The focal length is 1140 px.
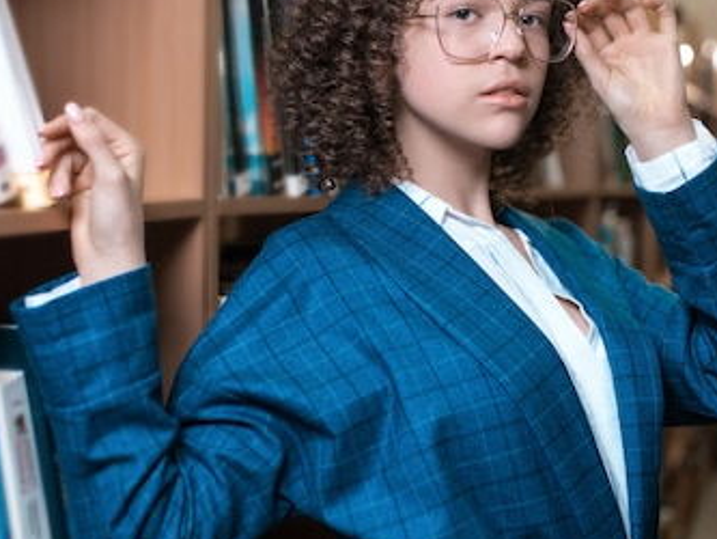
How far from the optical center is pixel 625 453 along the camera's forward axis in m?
1.00

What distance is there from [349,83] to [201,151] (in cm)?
15

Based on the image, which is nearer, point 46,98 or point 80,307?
point 80,307

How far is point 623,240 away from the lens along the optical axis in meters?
2.84

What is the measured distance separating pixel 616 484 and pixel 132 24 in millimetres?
609

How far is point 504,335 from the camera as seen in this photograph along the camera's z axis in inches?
37.0

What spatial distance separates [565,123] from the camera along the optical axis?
1300mm

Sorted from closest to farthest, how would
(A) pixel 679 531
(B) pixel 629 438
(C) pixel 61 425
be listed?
(C) pixel 61 425, (B) pixel 629 438, (A) pixel 679 531

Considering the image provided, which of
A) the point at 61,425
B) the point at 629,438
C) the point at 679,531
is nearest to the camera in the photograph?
the point at 61,425

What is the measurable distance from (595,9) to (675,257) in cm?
25

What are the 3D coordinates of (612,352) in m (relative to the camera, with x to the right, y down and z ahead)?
(0.23, 0.08, 1.02)

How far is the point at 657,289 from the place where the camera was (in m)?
1.20

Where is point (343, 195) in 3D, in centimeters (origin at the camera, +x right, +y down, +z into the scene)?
(-1, -7, 108)

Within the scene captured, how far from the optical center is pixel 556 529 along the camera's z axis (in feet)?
3.07

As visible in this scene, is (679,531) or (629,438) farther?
(679,531)

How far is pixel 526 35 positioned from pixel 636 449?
1.27 ft

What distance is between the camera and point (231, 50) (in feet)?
3.85

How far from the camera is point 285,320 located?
93 cm

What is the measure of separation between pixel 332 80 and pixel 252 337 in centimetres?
29

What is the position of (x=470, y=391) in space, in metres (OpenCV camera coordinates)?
(0.09, 0.10, 0.91)

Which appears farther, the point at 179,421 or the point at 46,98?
the point at 46,98

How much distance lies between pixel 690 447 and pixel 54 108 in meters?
3.35

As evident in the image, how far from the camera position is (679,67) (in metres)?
1.05
